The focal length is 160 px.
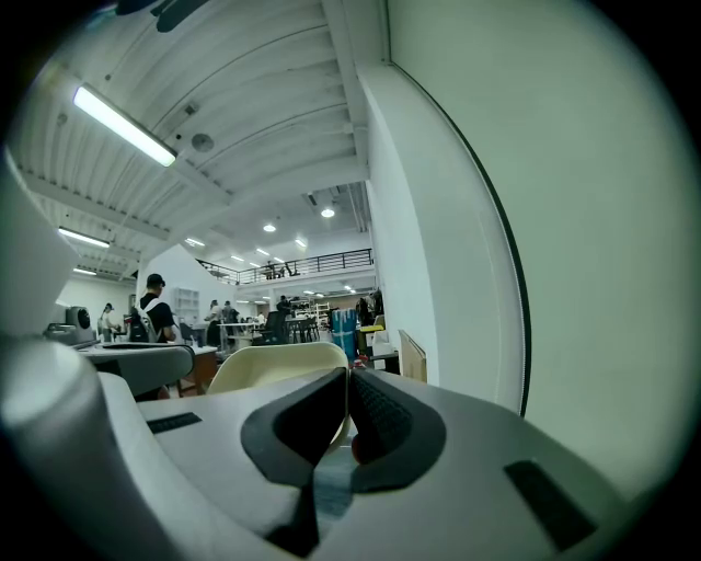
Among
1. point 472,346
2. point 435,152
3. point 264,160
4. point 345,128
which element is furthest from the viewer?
point 264,160

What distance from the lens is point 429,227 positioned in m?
0.357

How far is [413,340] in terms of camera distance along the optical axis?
0.635 m

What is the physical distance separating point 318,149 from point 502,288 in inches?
86.36

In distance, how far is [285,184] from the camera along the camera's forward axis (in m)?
1.892

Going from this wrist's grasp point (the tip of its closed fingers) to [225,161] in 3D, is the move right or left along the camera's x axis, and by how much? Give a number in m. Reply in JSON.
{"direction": "left", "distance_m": 1.503}

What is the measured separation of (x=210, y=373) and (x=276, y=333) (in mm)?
1216

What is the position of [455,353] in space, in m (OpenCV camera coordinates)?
(0.236, 0.160, 0.312)

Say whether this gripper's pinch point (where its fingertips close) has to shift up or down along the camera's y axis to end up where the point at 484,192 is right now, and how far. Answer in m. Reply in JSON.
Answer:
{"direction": "up", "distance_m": 0.297}

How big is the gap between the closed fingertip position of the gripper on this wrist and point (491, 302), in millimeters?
390

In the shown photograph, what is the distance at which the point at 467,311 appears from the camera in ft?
1.040

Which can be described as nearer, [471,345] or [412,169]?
[471,345]

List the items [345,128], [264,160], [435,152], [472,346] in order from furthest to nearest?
[264,160] > [345,128] > [435,152] > [472,346]

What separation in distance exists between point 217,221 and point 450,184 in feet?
10.195

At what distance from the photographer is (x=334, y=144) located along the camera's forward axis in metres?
1.582

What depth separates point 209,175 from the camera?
1547 mm

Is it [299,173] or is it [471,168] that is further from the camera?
[299,173]

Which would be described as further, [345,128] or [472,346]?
[345,128]

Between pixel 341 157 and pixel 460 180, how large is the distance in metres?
1.974

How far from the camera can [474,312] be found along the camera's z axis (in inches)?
12.31

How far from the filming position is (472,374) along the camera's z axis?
0.297m

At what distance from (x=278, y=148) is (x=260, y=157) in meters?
0.265

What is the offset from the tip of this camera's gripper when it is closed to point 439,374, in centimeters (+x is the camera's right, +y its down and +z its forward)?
(21.3, 15.8, 21.1)

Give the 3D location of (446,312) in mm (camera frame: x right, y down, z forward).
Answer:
(213, 69, 327)

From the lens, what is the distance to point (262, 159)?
1.583 m

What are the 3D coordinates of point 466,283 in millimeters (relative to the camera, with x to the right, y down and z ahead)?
(264, 4, 325)

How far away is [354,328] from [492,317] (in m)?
2.945
